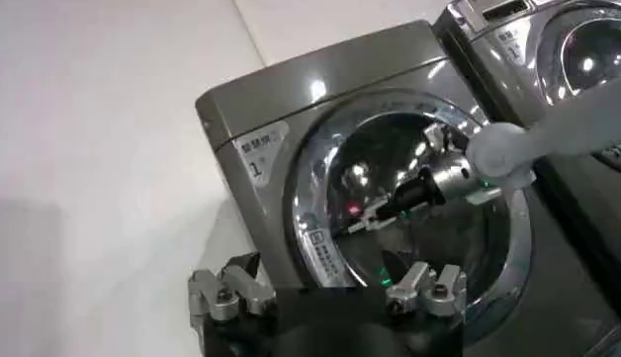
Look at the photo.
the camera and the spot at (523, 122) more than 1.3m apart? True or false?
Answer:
False
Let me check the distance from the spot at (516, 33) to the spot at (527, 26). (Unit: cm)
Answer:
4.5cm
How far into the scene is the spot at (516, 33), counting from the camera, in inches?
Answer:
36.5in
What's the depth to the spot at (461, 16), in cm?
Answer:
92.0cm
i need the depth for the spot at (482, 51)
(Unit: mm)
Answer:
906mm
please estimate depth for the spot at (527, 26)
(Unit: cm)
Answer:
93.7cm
